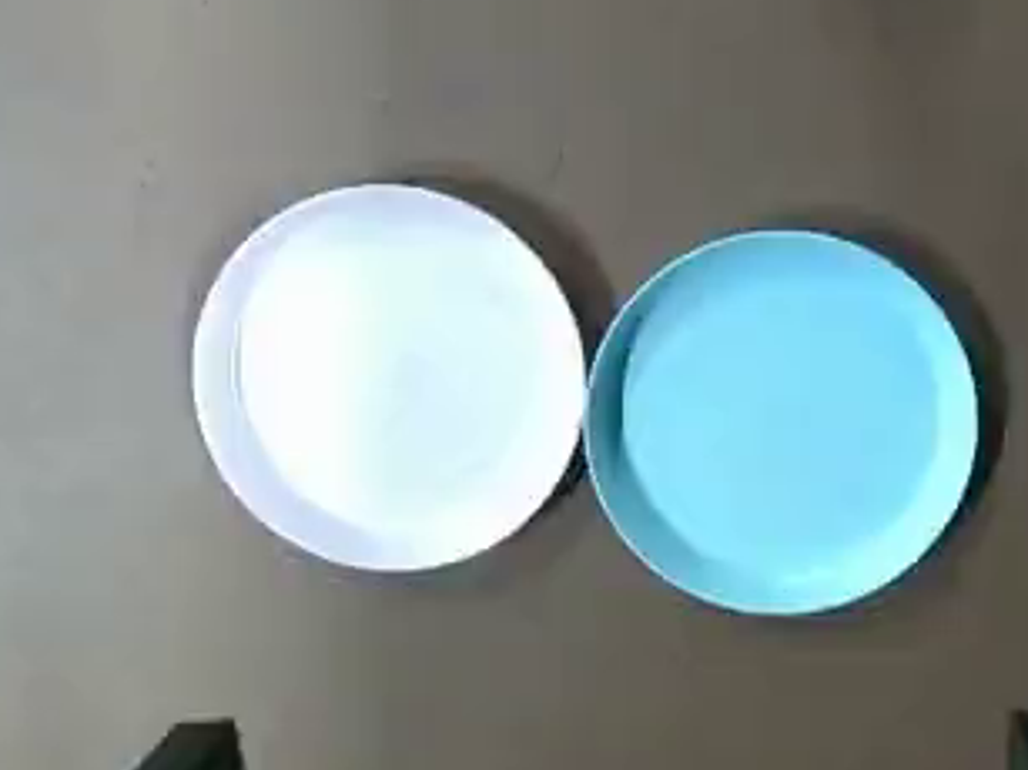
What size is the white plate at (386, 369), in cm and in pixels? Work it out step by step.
True size ≈ 18.5 cm
Opposite edges: (192, 378), (584, 378)
Size in the image = 584 − 192 = 392 px
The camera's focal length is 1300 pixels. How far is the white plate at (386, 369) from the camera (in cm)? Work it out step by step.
Distance from the camera = focal length × true size / size in the image = 1300 × 18.5 / 392 = 61.4 cm
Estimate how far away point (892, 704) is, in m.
0.64
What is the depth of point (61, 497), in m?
0.63
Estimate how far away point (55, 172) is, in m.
0.61
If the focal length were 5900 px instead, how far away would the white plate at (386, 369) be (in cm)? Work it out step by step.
Distance from the camera = focal length × true size / size in the image = 5900 × 18.5 / 392 = 278.4 cm
